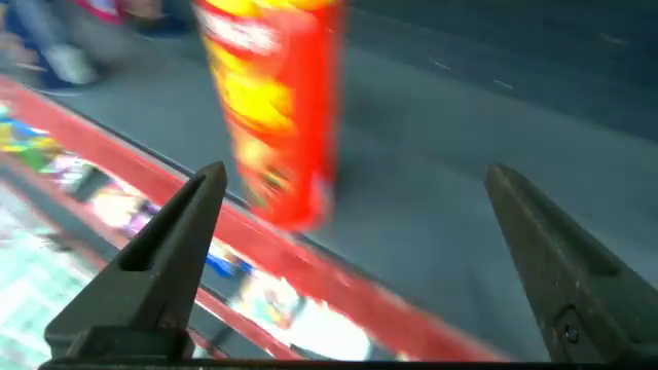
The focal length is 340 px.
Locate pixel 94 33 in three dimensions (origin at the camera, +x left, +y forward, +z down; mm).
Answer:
(326, 467, -208)

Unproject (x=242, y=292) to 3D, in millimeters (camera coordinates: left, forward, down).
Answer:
(166, 636, 202)

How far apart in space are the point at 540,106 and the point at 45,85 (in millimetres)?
547

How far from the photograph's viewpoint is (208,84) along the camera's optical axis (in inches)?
15.67

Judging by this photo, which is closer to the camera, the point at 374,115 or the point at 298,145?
the point at 298,145

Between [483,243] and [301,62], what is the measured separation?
0.687 ft

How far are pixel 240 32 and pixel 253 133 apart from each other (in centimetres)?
5.4

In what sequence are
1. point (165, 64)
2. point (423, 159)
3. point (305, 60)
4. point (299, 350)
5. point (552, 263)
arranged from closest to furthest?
point (552, 263) → point (305, 60) → point (423, 159) → point (165, 64) → point (299, 350)

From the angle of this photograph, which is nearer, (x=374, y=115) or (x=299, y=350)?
(x=374, y=115)

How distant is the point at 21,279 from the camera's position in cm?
118.9

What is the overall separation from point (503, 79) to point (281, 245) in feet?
1.076

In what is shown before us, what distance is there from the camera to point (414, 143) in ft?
1.140

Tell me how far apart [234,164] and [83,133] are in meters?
0.168

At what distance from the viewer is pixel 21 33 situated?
1.052 feet

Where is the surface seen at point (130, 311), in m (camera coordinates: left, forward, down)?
(0.040, 0.068, 0.025)

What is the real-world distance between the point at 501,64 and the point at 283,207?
32.6 centimetres

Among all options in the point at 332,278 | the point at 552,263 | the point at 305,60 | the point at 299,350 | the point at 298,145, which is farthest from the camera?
the point at 299,350

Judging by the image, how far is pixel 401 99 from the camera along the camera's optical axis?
1.303 feet

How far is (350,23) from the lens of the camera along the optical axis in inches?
18.29

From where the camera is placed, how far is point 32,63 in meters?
0.341

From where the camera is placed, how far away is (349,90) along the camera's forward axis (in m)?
0.403

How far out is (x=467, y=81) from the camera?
0.426 m

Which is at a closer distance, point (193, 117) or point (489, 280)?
point (489, 280)
